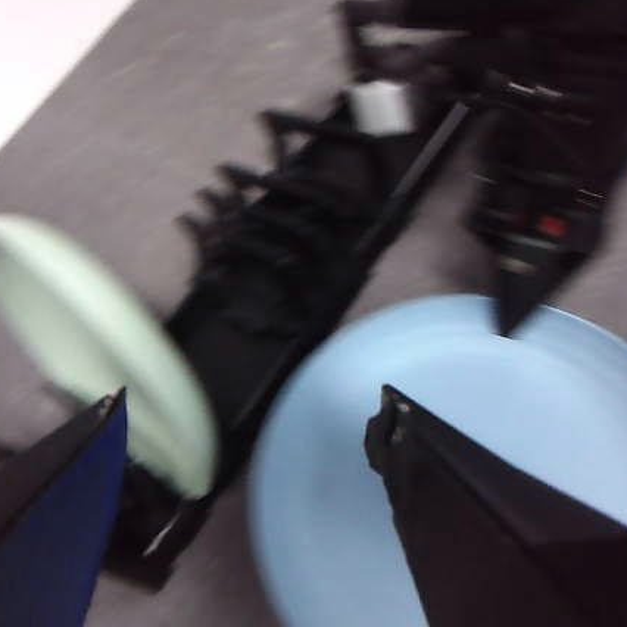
1. In this image, is the blue plate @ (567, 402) less than 110 mm from the tips of the fingers? True or false?
False.
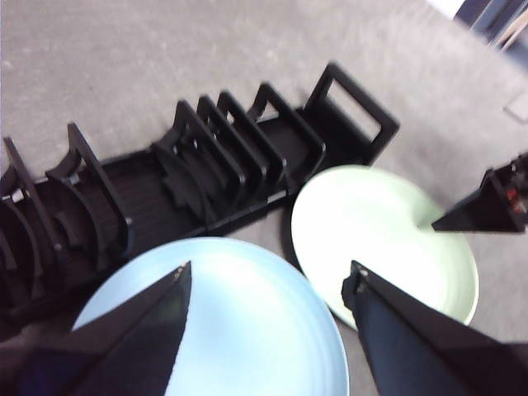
2. In this image, is the blue plate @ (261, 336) less than 110 mm from the tips of the fingers? True or false?
False.
